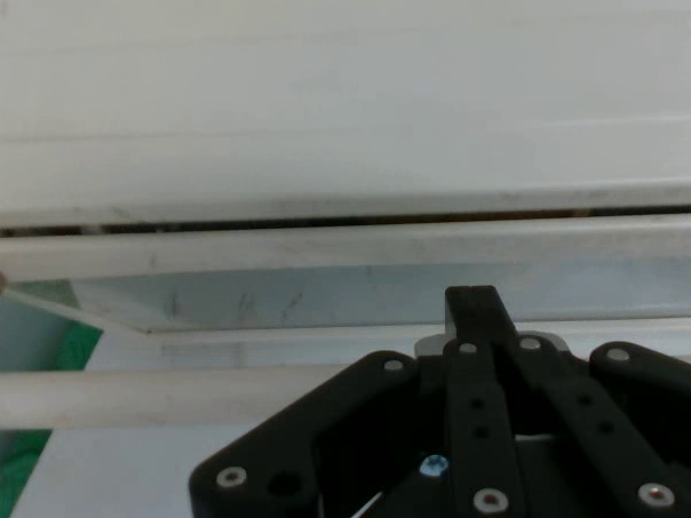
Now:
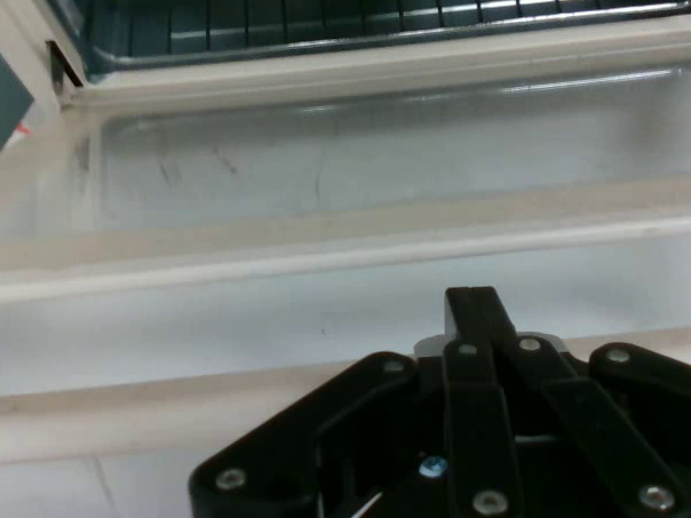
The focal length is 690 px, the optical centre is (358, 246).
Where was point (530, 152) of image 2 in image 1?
hidden
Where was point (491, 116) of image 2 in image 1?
hidden
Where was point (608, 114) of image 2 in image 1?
hidden
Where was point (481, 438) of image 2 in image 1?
on the gripper
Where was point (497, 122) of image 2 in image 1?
hidden
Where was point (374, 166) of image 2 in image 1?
hidden
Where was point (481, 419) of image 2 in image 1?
on the gripper
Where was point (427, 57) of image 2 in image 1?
hidden
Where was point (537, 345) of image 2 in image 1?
on the gripper
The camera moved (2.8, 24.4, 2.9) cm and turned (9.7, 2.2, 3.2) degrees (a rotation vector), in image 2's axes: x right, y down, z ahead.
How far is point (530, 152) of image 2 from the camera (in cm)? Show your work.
In image 1: hidden, so can't triangulate
Estimated depth ~ 44.5 cm
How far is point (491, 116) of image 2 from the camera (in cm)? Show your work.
In image 1: hidden, so can't triangulate
Estimated depth ~ 45.9 cm
